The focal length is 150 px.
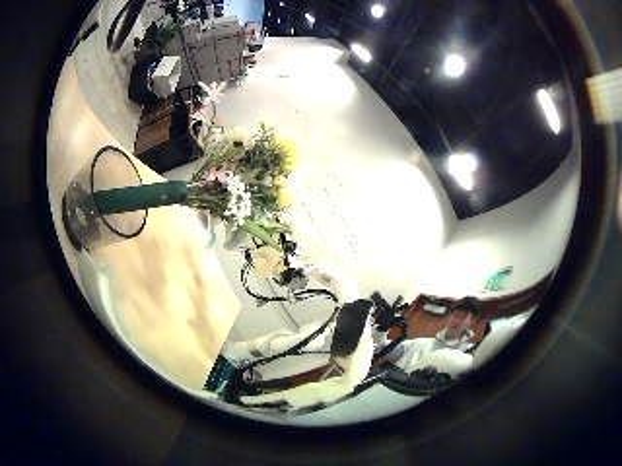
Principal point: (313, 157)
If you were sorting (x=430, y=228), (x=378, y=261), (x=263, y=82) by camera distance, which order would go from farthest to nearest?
1. (x=263, y=82)
2. (x=430, y=228)
3. (x=378, y=261)

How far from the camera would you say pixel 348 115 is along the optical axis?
7.206 feet

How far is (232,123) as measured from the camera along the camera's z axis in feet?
5.444

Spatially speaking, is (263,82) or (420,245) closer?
(420,245)

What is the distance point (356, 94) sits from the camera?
8.421 feet

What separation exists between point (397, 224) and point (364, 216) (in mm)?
481

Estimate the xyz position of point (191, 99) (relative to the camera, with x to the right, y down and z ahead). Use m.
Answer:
(-1.313, -0.624, 1.221)

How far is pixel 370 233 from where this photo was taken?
140.0 cm

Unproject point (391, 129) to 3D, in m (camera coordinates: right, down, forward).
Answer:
(1.344, -0.494, 2.318)

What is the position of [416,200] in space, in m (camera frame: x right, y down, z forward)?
(1.442, 0.602, 1.736)

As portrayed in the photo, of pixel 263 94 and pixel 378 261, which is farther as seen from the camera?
pixel 263 94

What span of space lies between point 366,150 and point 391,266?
147.9 cm

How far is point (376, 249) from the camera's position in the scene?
1327 mm

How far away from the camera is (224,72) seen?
167.1 cm

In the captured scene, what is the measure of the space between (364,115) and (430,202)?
5.689ft

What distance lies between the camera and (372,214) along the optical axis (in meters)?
1.513

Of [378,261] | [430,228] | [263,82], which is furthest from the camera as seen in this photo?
[263,82]

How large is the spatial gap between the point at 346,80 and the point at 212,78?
2.402 metres

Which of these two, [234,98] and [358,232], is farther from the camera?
[234,98]

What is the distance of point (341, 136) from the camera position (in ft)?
6.384

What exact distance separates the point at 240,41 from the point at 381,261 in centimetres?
309.1

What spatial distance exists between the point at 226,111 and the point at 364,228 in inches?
86.27

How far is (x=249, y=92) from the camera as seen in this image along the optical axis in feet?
6.483
